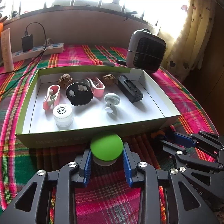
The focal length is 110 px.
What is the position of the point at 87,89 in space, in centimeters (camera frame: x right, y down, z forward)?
(-4.1, -3.9, 17.4)

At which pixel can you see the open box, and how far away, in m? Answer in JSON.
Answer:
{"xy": [59, 138], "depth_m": 0.098}

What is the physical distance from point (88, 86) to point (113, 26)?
50.3 cm

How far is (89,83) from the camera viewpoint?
0.19m

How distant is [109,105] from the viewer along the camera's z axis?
174 mm

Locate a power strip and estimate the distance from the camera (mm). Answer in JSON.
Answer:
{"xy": [38, 50], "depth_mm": 269}

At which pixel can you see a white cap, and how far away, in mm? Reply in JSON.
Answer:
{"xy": [62, 113], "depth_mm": 125}

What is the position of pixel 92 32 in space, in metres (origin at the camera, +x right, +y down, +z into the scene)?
(-0.097, -0.413, 0.431)

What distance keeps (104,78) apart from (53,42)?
1.419 feet

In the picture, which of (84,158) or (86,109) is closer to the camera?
(84,158)

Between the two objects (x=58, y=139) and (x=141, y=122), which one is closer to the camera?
(x=58, y=139)

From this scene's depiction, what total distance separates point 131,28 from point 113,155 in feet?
2.20

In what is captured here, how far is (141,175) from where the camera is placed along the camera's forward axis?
0.231 feet

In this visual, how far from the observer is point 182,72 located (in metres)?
0.69

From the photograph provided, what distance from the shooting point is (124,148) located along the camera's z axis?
0.10 meters

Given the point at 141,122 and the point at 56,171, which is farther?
the point at 141,122

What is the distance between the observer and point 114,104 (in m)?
0.17

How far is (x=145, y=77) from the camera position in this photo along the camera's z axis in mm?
240

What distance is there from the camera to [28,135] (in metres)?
0.08

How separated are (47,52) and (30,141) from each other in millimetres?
351
